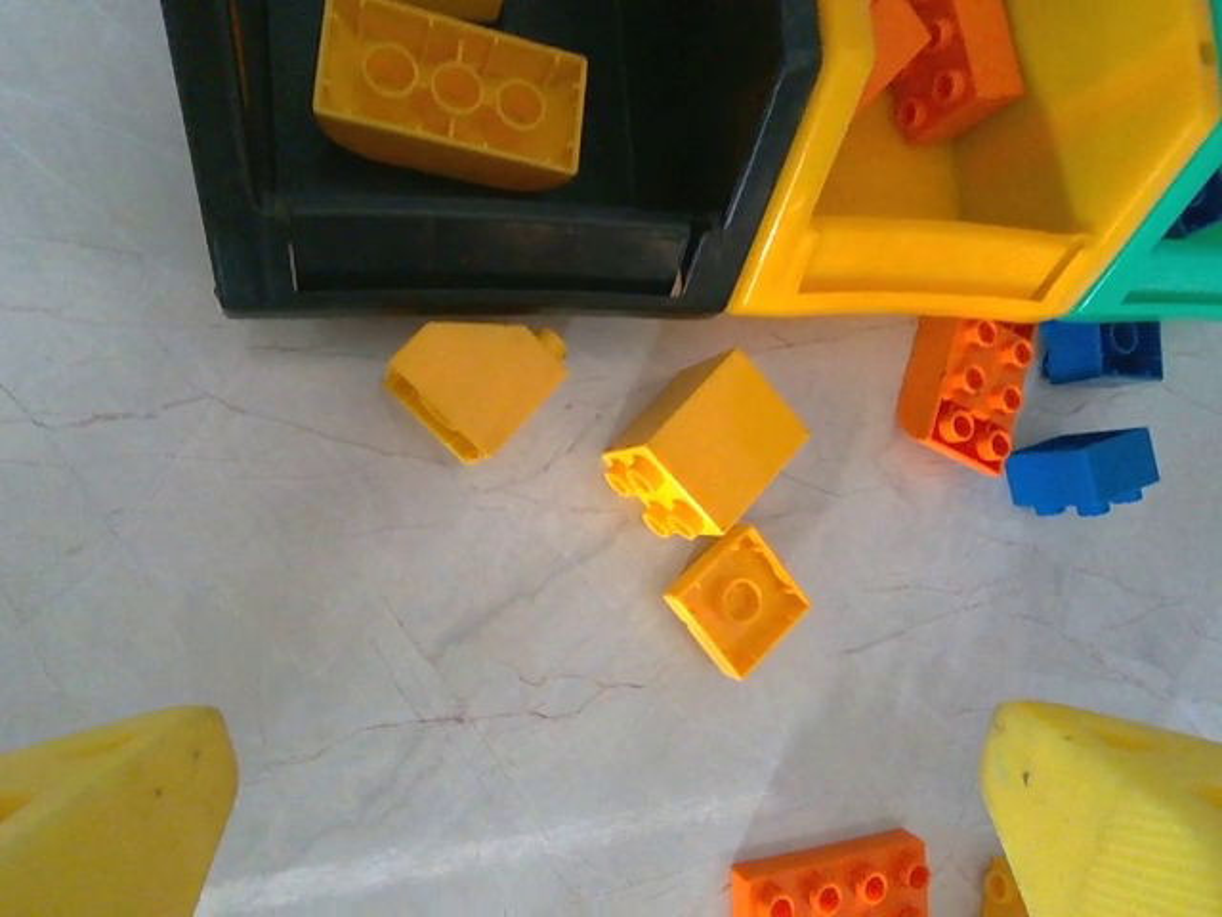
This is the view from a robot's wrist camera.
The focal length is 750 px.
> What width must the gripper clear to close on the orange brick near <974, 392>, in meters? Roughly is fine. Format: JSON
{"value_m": 0.04}
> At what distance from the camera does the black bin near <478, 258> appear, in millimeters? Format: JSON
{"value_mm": 167}
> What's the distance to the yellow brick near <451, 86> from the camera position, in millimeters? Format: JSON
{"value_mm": 183}
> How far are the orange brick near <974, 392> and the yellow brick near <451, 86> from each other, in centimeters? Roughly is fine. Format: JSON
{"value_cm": 18}
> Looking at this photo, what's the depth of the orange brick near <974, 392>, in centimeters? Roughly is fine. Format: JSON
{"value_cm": 23}
